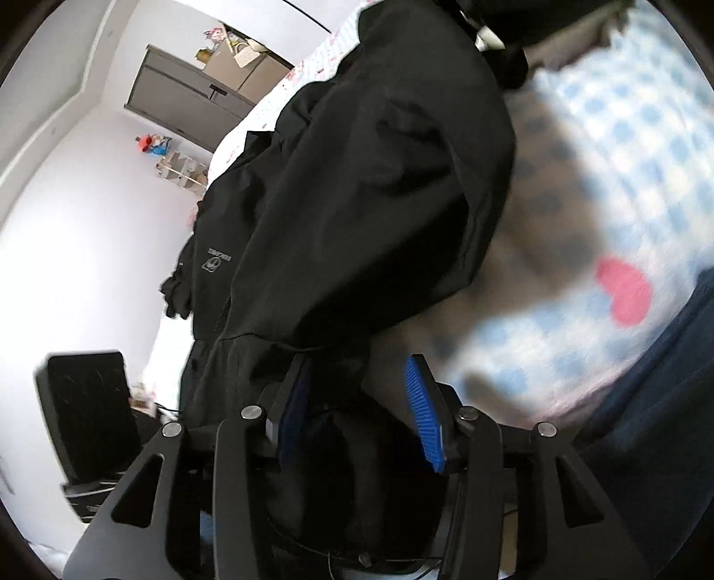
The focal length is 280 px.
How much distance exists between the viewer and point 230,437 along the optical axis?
0.061 meters

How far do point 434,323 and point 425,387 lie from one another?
74 millimetres

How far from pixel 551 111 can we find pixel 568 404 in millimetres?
189

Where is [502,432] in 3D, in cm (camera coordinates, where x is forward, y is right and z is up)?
(6.7, 4.5, -4.2)

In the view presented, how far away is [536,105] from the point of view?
0.134 meters

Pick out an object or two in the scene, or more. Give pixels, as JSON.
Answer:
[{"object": "pink heart", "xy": [625, 290]}, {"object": "bed", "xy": [625, 147]}]

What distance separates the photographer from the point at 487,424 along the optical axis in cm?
6.7

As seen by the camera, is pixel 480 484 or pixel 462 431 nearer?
pixel 480 484

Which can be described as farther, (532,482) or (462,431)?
(462,431)

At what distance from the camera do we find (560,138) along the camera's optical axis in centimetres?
11.9

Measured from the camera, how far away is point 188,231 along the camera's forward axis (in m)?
2.135

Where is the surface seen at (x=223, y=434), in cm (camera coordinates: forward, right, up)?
(6.2, -3.6, -3.9)

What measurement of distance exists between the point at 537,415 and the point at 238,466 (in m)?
0.127

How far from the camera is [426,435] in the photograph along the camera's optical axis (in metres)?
0.077

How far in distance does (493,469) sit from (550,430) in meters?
0.024

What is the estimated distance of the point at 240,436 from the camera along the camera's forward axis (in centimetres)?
6.2

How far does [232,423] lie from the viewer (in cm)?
6.7
